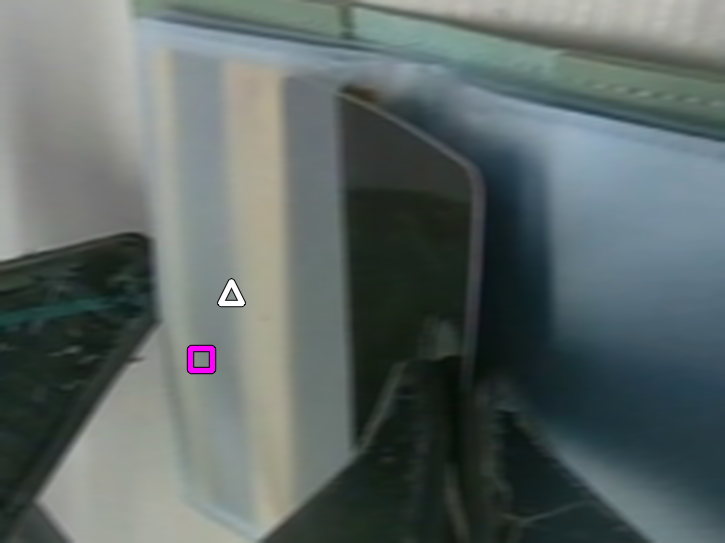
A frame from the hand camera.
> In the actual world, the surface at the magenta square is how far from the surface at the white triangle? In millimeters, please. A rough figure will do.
18
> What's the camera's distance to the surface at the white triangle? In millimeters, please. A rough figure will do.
197
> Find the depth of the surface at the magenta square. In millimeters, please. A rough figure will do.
209
